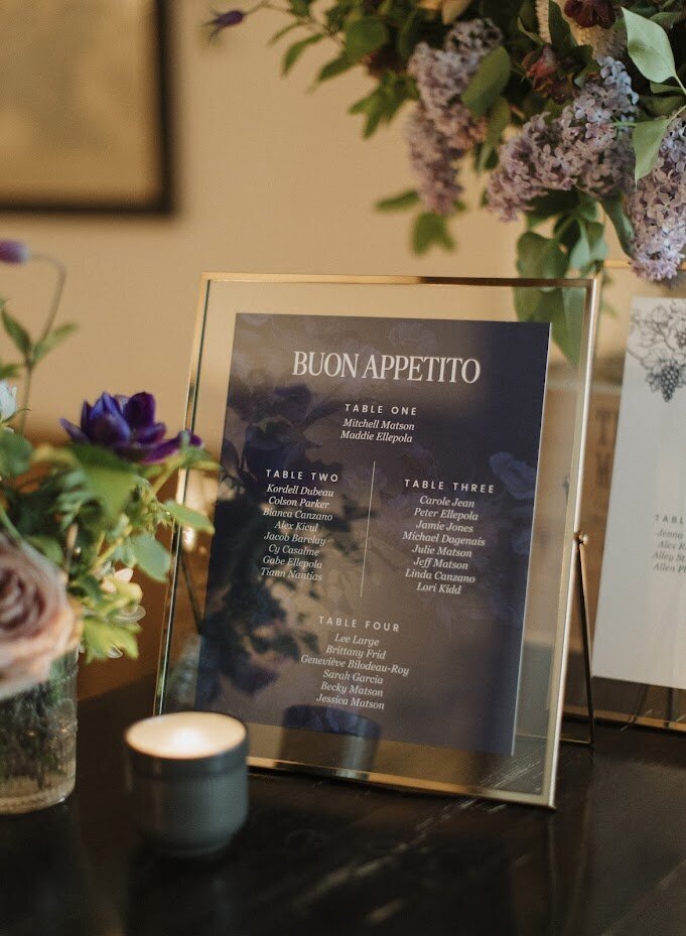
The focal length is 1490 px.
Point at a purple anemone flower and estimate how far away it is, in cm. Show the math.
Position in the image: (127, 428)
Endpoints: (60, 419), (199, 445)
Span in pixels = √((199 - 60)² + (445 - 419)²) = 141 px
Real span ≈ 6.5 cm
Distance from the camera = focal length × real span / span in pixels = 1490 × 6.5 / 141 = 68.7 cm
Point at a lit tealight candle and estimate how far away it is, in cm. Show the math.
Position in the image: (188, 780)
Endpoints: (181, 712), (195, 854)
Span in pixels = √((195 - 181)² + (854 - 712)²) = 143 px
Real span ≈ 6.4 cm
Distance from the camera = focal length × real span / span in pixels = 1490 × 6.4 / 143 = 66.7 cm
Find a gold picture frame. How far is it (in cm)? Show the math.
Position in the image: (543, 551)
Endpoints: (358, 277), (450, 793)
Span in pixels = √((450 - 358)² + (793 - 277)²) = 524 px
Real span ≈ 26.7 cm
Distance from the camera = focal length × real span / span in pixels = 1490 × 26.7 / 524 = 75.9 cm
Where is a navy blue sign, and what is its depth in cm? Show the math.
Position in the image: (375, 526)
Endpoints: (354, 731), (396, 320)
Span in pixels = √((396 - 354)² + (731 - 320)²) = 413 px
Real span ≈ 21.3 cm
Distance from the camera = focal length × real span / span in pixels = 1490 × 21.3 / 413 = 76.8 cm
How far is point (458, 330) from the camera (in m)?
0.78
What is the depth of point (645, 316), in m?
0.84
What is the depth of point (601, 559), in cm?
83.6
